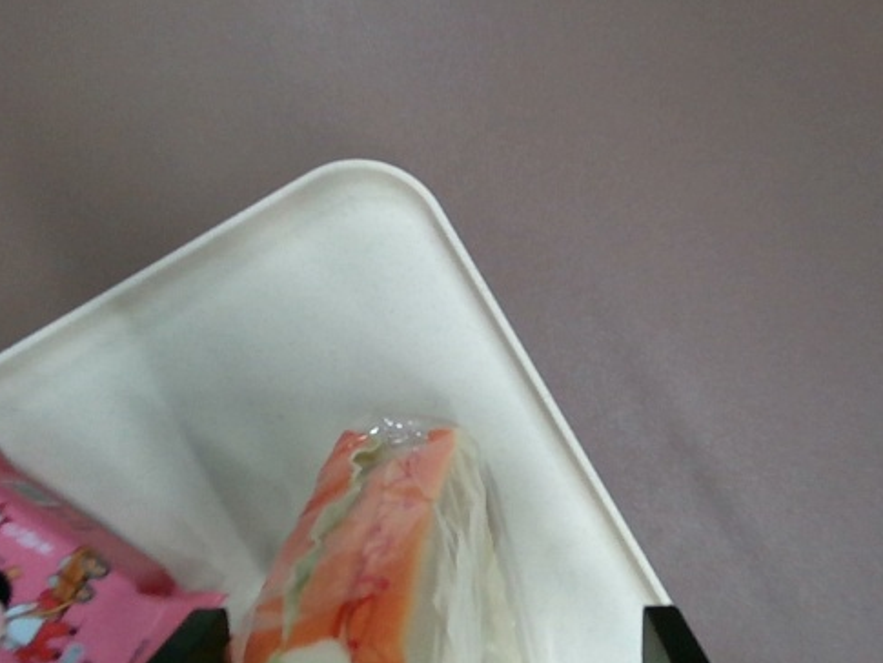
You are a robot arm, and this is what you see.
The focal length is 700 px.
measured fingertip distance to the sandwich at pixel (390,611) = 2 cm
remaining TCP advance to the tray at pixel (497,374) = 11 cm
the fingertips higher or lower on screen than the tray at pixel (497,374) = lower
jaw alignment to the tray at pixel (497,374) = right 1 cm and up 4 cm
